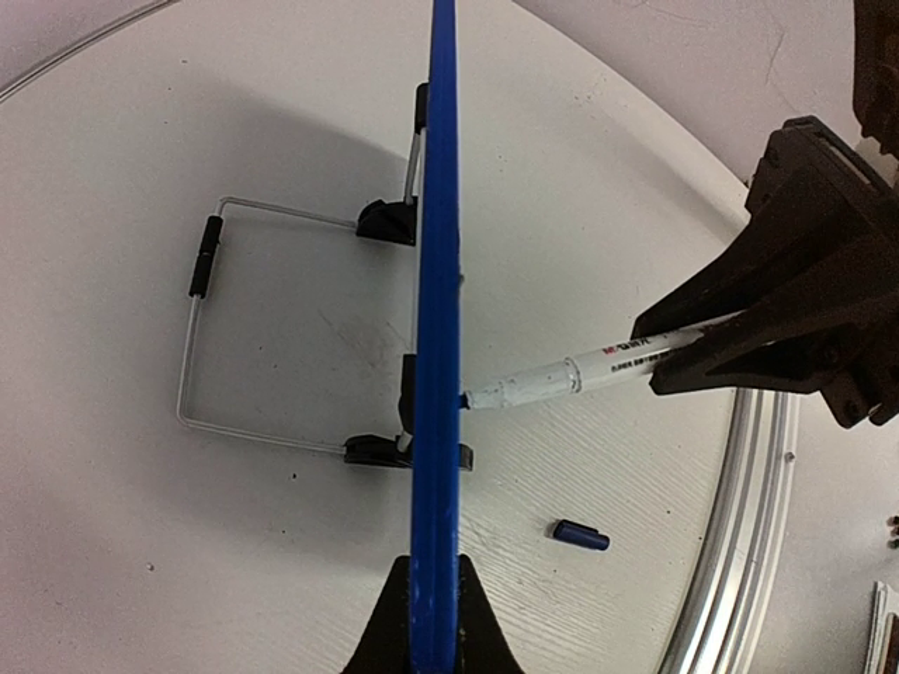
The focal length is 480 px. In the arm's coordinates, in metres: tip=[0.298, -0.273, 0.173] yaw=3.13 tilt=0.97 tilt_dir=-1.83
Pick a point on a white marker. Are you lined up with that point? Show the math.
White marker: at (632, 358)
Spot straight below the gripper: (333, 560)
Gap right in the image ≈ 0.050 m
Gap up in the image ≈ 0.051 m
Image right, in the arm's axes = (cos(yaw), sin(yaw)) = (cos(3.13), sin(3.13)) = (-1.000, 0.012)
Image up, in the arm's axes = (-sin(yaw), cos(yaw)) = (-0.012, -1.000)
Move = gap right × image right + gap up × image up = 0.050 × (-1.000, 0.012) + 0.051 × (-0.012, -1.000) = (-0.051, -0.050) m
Goal = tip + move = (0.298, -0.273) + (-0.051, -0.050) = (0.247, -0.323) m
Length of the move = √((-0.051)² + (-0.050)²) = 0.071 m
Lined up (within 0.02 m)? 0.071 ≥ 0.02, so no
